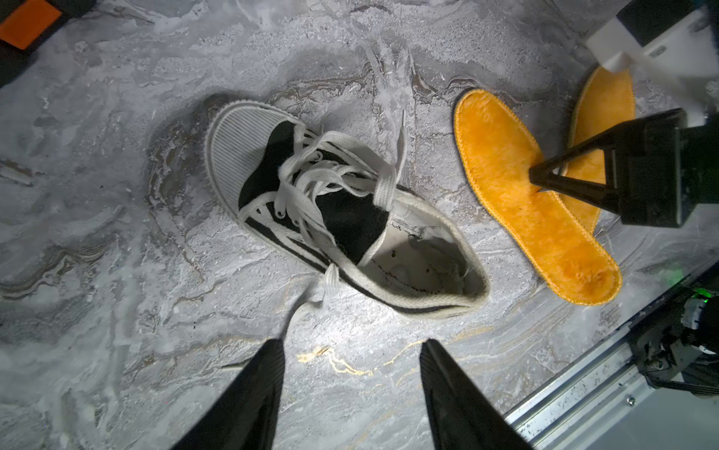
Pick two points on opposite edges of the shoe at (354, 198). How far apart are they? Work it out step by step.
True span ≈ 20.7 cm
Edge pixels: (205, 139), (469, 244)
Span in pixels = √((469 - 205)² + (244 - 139)²) = 284 px
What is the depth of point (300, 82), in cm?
22.3
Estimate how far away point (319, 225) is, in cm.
15.0
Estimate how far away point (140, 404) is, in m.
0.208
